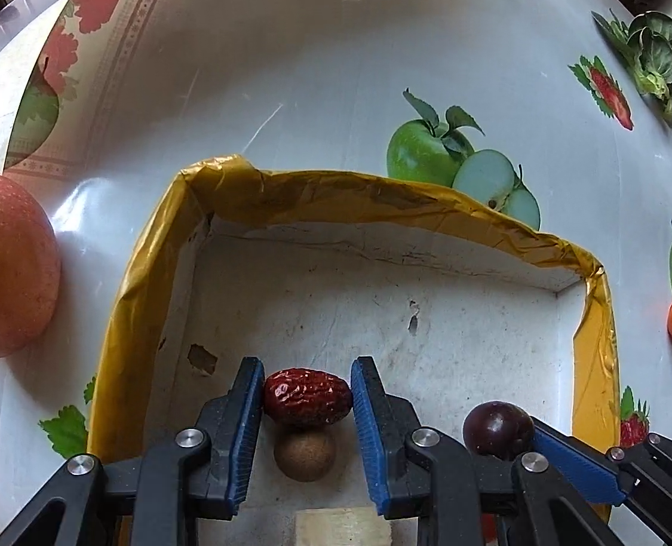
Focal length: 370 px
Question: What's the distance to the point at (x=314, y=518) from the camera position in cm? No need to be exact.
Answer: 10

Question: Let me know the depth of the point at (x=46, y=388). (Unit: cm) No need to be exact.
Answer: 11

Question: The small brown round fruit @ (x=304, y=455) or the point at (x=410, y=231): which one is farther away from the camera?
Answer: point at (x=410, y=231)

